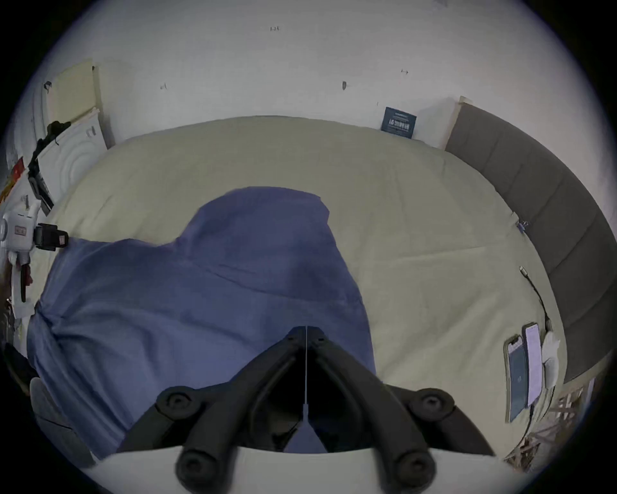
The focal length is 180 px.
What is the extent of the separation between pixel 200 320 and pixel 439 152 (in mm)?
925

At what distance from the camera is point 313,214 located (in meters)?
0.242

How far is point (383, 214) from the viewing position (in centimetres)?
26.1

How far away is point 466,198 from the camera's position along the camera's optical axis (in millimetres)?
336

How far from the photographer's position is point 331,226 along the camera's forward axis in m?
0.235

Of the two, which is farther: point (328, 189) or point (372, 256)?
point (328, 189)

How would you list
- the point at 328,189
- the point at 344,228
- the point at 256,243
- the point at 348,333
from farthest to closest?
the point at 328,189 → the point at 344,228 → the point at 256,243 → the point at 348,333

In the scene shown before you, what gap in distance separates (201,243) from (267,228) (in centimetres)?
8.8

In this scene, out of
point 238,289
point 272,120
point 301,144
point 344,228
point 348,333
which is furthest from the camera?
point 272,120

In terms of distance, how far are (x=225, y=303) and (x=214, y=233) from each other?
9.5 centimetres

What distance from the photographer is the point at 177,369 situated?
120mm

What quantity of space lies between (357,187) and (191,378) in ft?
1.152

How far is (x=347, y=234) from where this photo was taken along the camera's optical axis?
22.9cm

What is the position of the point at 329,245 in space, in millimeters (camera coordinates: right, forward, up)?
(25, 215, 3)

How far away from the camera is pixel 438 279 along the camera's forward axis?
0.646 feet

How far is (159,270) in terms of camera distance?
17.7 cm

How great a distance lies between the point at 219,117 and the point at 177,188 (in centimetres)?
75.5

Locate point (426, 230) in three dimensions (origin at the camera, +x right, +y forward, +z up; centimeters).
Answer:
(18.5, 24.9, 2.7)

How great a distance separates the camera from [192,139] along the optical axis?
47.3 cm

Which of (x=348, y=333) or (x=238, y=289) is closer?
(x=348, y=333)

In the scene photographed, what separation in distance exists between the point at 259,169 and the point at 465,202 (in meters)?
0.473

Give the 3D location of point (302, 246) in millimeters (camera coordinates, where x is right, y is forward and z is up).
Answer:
(-7, 208, 1)
